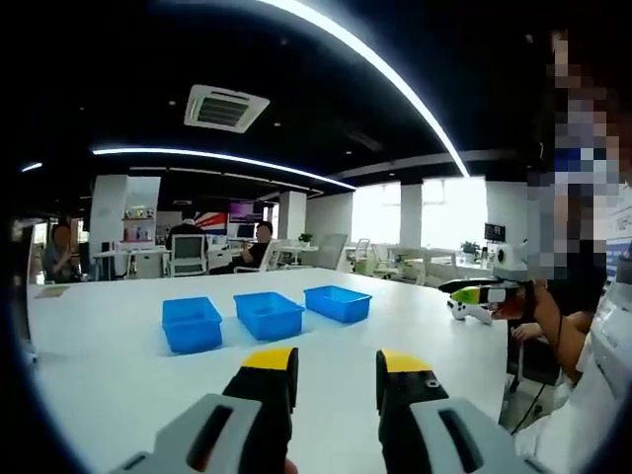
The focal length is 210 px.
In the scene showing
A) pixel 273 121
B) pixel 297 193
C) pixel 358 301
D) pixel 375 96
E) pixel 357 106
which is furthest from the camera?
pixel 297 193

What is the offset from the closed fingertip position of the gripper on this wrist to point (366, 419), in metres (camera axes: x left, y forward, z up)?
(-0.045, 0.067, -0.144)

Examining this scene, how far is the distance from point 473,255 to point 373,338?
2.92 metres

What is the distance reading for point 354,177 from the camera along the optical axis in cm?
469.3

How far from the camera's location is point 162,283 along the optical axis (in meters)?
0.70

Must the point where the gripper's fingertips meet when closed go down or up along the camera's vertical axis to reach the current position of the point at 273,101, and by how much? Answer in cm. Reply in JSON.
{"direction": "up", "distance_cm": 195.2}

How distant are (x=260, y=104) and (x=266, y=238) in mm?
1626

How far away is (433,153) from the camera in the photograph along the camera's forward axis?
3312 millimetres

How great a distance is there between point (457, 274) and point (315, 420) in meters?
2.21

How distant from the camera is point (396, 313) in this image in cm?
58.3

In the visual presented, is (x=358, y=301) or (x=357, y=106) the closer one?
(x=358, y=301)

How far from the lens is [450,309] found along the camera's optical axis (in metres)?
0.58

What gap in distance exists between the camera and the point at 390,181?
449.2cm

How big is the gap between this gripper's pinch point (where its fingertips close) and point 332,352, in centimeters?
27.4

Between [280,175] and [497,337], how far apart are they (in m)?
5.06

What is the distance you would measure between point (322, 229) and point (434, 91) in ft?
13.96

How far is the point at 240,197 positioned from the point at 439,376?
5980 millimetres

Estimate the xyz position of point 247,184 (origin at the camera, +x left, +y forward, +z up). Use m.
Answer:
(2.189, 4.944, 1.851)

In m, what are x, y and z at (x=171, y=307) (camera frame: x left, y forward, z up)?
(0.382, 0.383, -0.125)

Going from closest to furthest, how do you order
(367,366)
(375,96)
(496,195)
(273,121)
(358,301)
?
(367,366) < (358,301) < (375,96) < (273,121) < (496,195)

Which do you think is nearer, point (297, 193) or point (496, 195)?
point (496, 195)

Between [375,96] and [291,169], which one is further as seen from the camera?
[291,169]

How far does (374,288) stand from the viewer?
901 mm

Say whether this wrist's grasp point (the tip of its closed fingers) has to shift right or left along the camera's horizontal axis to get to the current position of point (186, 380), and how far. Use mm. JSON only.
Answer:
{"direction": "left", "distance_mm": 210}

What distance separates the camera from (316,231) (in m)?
5.58

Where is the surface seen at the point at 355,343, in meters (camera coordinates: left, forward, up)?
(-0.050, 0.401, -0.179)

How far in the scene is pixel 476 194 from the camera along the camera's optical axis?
3280mm
